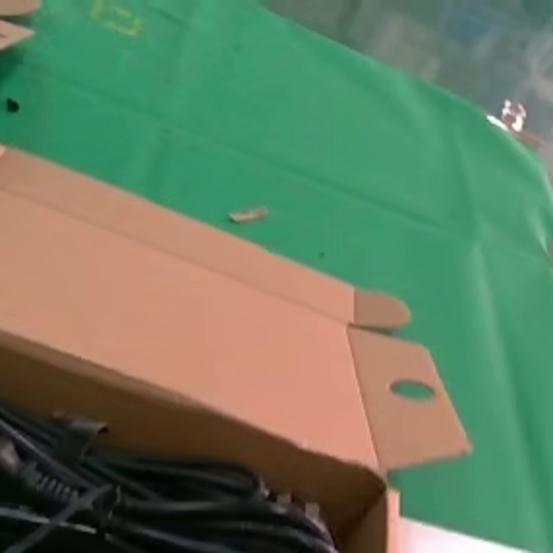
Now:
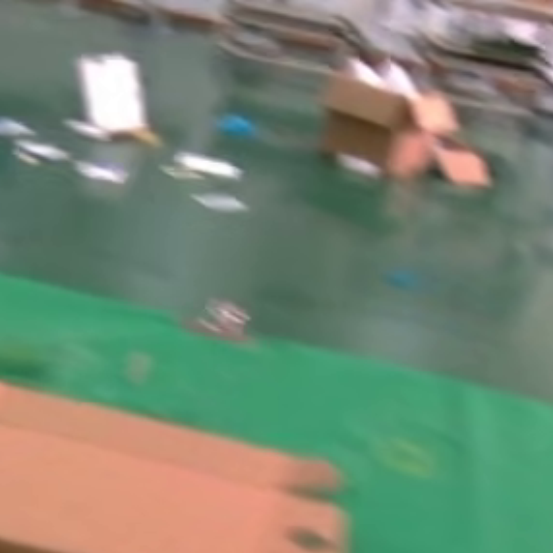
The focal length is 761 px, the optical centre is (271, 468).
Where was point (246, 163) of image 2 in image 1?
out of view
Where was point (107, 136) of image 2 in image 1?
out of view
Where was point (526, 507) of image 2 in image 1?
[225, 80]
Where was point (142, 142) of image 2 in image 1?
out of view
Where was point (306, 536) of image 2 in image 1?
out of view
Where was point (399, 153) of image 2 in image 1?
out of view
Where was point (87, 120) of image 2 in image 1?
out of view
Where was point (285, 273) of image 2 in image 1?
out of view
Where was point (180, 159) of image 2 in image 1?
out of view
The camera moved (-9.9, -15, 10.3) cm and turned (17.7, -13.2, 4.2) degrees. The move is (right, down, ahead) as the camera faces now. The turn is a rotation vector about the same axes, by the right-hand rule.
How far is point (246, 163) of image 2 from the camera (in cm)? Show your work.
Match in image 1: out of view, so can't triangulate
Depth: about 416.6 cm
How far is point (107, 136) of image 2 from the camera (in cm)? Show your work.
Match in image 1: out of view, so can't triangulate
Depth: about 411.6 cm
